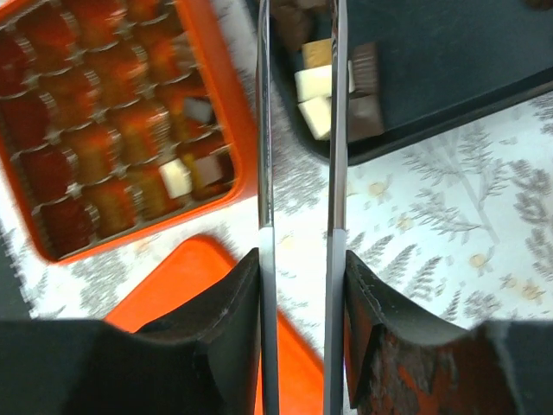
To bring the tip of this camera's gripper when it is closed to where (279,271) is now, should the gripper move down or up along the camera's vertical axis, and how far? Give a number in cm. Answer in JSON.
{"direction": "down", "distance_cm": 3.1}

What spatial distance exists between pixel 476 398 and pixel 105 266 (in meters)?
0.359

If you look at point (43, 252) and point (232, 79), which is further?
point (43, 252)

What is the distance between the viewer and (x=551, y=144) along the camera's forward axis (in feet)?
0.766

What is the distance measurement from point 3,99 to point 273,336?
303 mm

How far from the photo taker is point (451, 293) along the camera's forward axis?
26.3 centimetres

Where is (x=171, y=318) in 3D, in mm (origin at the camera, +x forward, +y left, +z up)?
(83, 23, -24)

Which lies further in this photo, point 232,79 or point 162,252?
point 162,252

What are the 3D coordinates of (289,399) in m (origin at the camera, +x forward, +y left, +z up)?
(0.302, -0.011, -0.156)

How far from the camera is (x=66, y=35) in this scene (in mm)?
300

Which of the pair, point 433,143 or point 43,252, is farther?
point 43,252

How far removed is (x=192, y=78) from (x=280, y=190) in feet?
0.338

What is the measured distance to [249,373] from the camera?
10.6 cm

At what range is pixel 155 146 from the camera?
0.973 ft

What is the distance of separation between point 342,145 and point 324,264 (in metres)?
0.179

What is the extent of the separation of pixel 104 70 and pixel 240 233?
158 mm

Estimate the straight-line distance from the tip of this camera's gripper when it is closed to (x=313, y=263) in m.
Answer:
0.146

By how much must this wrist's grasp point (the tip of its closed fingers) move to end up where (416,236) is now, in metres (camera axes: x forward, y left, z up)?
(0.117, -0.092, -0.001)

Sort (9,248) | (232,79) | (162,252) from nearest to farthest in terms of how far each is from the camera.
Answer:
1. (232,79)
2. (162,252)
3. (9,248)

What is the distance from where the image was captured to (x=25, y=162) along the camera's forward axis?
304mm

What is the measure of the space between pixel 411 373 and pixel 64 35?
344mm

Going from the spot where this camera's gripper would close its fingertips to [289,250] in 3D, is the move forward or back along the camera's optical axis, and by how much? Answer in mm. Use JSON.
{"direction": "forward", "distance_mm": 147}

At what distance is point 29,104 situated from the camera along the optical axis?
0.315 metres

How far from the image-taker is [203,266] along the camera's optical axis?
0.311 meters

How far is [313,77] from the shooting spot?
25.7cm

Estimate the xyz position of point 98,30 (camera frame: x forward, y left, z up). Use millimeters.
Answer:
(286, 131, 131)

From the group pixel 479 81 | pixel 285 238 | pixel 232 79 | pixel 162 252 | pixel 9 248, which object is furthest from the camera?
pixel 9 248
